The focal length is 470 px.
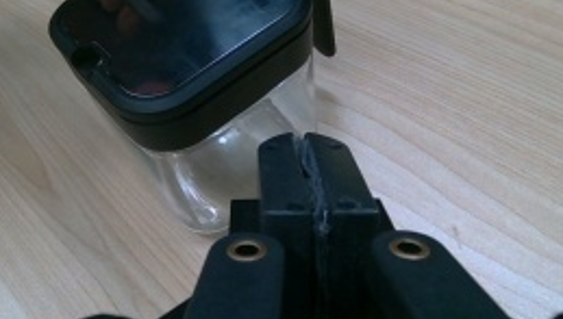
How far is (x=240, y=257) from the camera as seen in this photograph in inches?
2.78

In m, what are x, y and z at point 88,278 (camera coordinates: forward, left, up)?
(0.198, 0.082, -0.050)

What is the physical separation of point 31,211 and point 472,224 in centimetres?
19.7

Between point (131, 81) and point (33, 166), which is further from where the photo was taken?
point (33, 166)

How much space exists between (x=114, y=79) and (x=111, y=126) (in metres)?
0.11

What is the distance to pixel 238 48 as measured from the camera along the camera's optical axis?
0.14 metres

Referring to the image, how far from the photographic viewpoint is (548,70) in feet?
0.78

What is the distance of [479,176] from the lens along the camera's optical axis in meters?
0.21

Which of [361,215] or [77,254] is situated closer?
[361,215]

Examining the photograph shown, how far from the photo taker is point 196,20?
0.15 m

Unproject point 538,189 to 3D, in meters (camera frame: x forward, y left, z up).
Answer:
(0.202, -0.107, -0.012)

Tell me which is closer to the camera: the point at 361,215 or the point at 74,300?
the point at 361,215

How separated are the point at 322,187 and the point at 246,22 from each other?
77 mm

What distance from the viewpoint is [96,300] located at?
7.57 inches

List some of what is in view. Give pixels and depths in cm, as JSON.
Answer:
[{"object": "black lid", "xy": [183, 27], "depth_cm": 14.7}]

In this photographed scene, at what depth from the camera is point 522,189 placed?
20.3 cm

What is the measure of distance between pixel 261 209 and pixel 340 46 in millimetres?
197

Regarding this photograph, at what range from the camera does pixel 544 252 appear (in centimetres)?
18.7
